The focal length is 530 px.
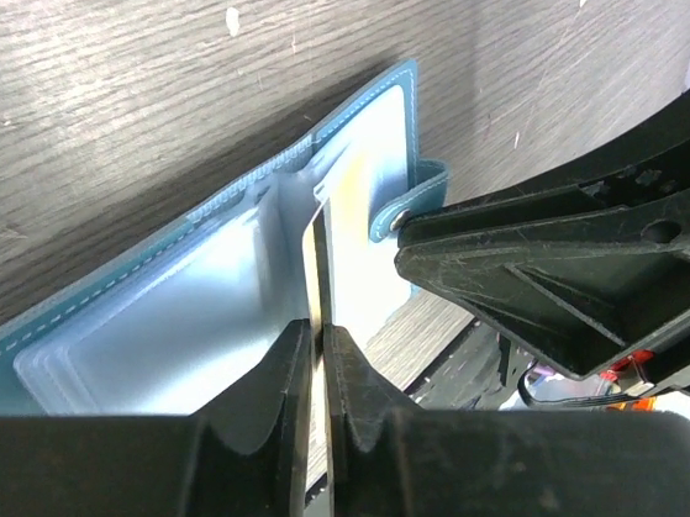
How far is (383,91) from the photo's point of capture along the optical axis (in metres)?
0.168

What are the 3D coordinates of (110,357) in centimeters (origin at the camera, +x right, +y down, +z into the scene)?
(-5.3, 2.2, 11.7)

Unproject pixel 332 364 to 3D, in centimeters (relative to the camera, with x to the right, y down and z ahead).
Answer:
(-0.3, 2.2, 11.0)

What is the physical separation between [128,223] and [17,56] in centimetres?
4.2

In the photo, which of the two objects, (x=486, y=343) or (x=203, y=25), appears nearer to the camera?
(x=203, y=25)

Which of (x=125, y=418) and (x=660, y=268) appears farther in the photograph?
(x=660, y=268)

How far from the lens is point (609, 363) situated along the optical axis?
186 mm

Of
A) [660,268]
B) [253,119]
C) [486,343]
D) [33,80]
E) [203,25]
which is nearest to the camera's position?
[33,80]

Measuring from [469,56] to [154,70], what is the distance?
0.140 metres

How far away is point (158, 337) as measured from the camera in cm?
12.5

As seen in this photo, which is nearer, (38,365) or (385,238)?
(38,365)

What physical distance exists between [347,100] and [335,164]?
0.021 meters

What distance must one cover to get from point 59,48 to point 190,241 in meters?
0.049

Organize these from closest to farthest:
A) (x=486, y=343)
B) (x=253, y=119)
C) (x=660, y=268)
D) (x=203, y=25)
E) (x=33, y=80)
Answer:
(x=33, y=80) < (x=203, y=25) < (x=253, y=119) < (x=660, y=268) < (x=486, y=343)

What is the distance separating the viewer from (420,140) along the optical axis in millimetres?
208

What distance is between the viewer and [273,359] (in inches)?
4.34

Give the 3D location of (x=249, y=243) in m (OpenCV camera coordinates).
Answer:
(-0.025, -0.004, 0.140)

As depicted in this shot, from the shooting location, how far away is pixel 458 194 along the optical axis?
0.815ft

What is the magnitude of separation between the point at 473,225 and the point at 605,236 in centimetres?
4.4

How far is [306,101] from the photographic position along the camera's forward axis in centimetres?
15.7

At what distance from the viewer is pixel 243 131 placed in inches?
5.62

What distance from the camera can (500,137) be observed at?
0.261 meters

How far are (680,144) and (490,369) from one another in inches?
8.42
